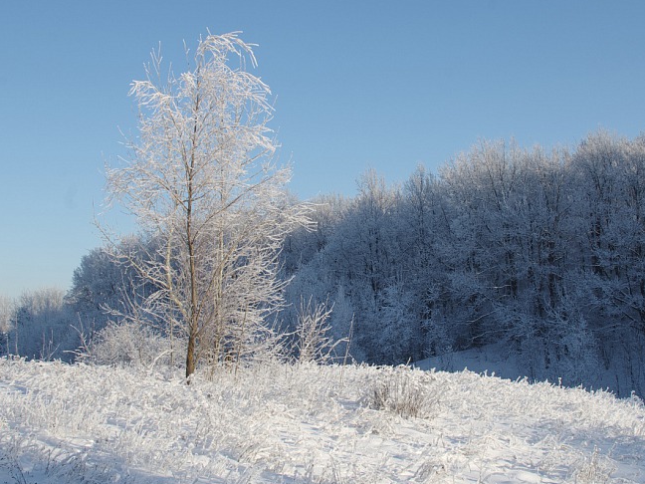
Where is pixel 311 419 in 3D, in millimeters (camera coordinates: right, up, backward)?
(-142, -2377, -6918)

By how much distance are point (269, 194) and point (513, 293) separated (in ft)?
92.3

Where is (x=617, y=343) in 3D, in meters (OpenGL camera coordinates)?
(17.23, -5.90, -28.74)

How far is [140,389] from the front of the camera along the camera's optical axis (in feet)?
24.3

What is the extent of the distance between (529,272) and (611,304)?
18.1 ft

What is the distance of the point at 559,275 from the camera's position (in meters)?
31.3

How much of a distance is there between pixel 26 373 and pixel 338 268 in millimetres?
35843

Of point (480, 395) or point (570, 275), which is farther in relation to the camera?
point (570, 275)

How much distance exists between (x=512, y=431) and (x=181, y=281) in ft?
21.0

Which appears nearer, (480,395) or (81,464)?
(81,464)

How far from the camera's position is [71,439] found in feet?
16.4

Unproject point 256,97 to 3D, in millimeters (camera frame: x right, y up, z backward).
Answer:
(-1184, 2622, -9300)

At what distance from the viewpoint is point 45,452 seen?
4.48 metres

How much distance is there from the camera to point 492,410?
8.43 m

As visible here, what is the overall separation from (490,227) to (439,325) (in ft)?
25.5

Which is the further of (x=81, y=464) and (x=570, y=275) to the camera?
(x=570, y=275)

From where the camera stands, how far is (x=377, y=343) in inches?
1431

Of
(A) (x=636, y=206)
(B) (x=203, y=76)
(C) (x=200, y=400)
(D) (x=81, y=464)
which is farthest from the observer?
(A) (x=636, y=206)

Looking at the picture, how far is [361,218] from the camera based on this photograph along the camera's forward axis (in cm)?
4315

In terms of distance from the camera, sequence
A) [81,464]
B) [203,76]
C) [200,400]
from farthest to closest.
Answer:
[203,76]
[200,400]
[81,464]

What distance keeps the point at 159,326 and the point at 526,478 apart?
27.0 feet

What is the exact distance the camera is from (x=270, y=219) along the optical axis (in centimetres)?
962

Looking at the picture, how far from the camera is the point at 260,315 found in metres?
11.4
